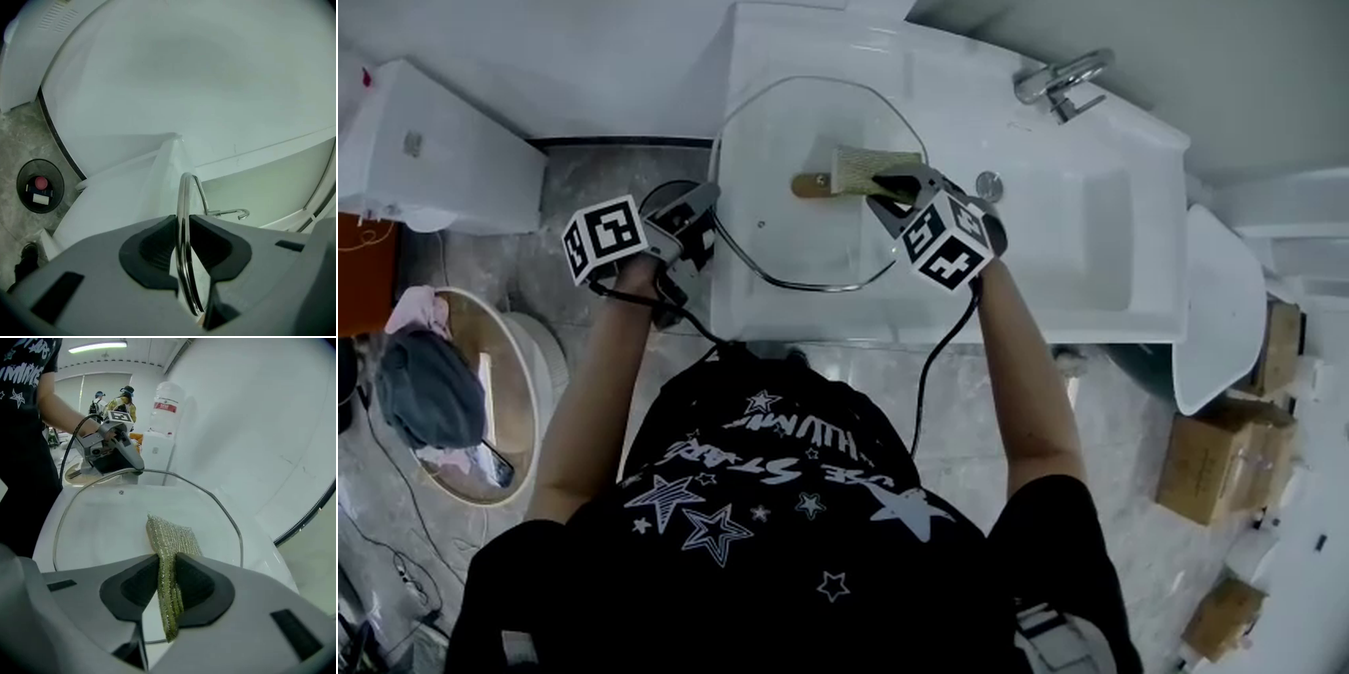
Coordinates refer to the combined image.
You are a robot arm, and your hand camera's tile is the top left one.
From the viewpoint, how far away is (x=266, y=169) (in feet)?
1.666

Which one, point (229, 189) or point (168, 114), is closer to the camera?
point (168, 114)

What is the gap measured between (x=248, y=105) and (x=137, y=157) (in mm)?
482

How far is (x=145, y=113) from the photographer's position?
339 millimetres

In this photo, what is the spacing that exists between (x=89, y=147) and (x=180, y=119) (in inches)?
19.73

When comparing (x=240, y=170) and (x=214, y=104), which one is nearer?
(x=214, y=104)

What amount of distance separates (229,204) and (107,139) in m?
0.990

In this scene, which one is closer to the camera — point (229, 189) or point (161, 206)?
point (161, 206)

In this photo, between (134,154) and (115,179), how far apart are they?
14.2cm

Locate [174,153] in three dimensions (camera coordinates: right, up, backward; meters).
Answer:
(0.018, 0.043, -0.282)

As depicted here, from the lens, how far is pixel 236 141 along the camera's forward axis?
0.334m

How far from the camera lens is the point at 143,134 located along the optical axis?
38.6 cm

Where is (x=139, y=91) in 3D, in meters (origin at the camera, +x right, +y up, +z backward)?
(-0.108, 0.270, -0.299)

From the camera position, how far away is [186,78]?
25.3 cm

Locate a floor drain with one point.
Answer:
(40, 186)

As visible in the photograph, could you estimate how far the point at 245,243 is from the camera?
0.137ft

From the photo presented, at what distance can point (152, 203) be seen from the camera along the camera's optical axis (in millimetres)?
153

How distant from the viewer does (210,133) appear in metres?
0.340
